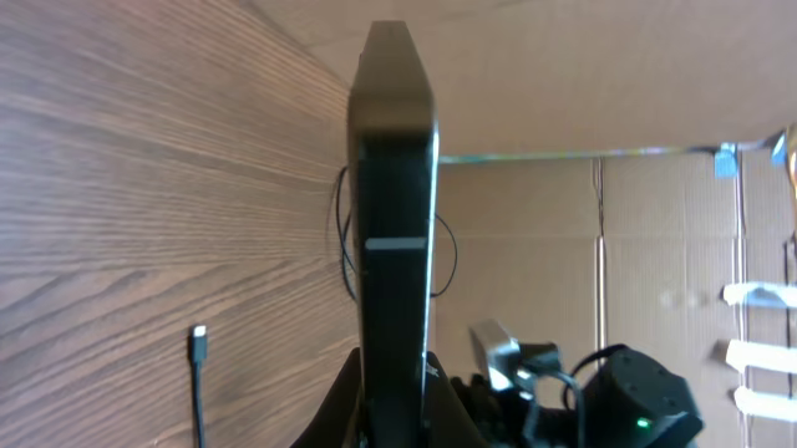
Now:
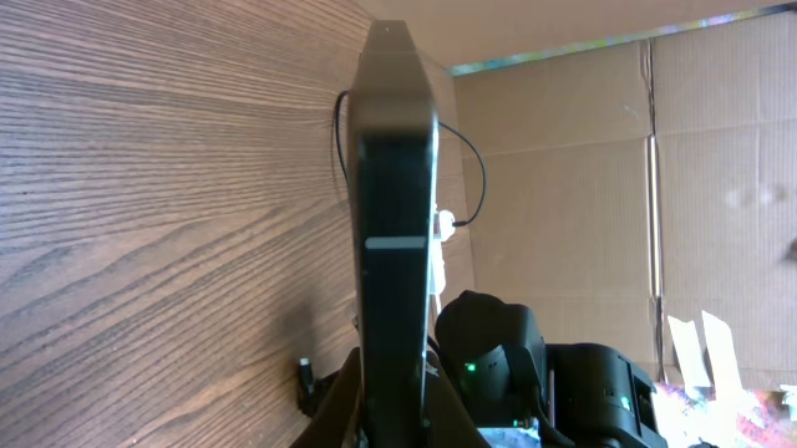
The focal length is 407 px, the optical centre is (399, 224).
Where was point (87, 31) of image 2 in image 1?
[187, 114]
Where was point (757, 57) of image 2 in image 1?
[683, 184]
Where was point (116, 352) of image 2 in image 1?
[157, 362]
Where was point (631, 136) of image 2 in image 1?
[584, 235]
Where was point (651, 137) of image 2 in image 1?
[600, 238]
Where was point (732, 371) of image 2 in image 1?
out of view
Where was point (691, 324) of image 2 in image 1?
hidden
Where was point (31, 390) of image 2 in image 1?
[100, 380]
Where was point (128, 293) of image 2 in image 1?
[175, 314]
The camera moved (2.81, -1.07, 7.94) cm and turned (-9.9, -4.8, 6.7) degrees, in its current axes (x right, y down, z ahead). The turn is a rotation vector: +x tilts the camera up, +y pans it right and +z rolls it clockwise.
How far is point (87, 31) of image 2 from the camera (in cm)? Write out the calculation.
Same point in image 1: (187, 114)
Lens distortion: small
Corrected for the turn = (187, 114) rotated by (9.9, 4.8, -6.7) degrees = (202, 65)
Disparity in x = 202 - 87 = 115 px
Pixels from centre = 202 - 399 = -197 px
Depth = (focal length × move right - pixels from centre × move ahead) / disparity = (407 × 2.81 - (-197) × 7.94) / 115 = (1143.67 - (-1564.18)) / 115 = 2707.85 / 115 = 23.5 cm
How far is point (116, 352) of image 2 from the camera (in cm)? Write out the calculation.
Same point in image 1: (157, 362)
Lens distortion: small
Corrected for the turn = (157, 362) rotated by (9.9, 4.8, -6.7) degrees = (223, 306)
Disparity in x = 223 - 116 = 107 px
Pixels from centre = 223 - 399 = -176 px
Depth = (focal length × move right - pixels from centre × move ahead) / disparity = (407 × 2.81 - (-176) × 7.94) / 107 = (1143.67 - (-1397.44)) / 107 = 2541.11 / 107 = 23.7 cm
